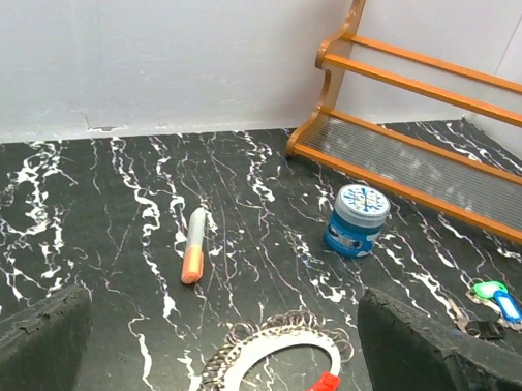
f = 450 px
depth of the orange-and-white pen seen at column 194, row 260: 50.2 cm
finger-to-small blue tin seen at column 362, row 205 gap: 42.2 cm
the orange-and-white pen seen at column 194, row 260 left or right of hand: left
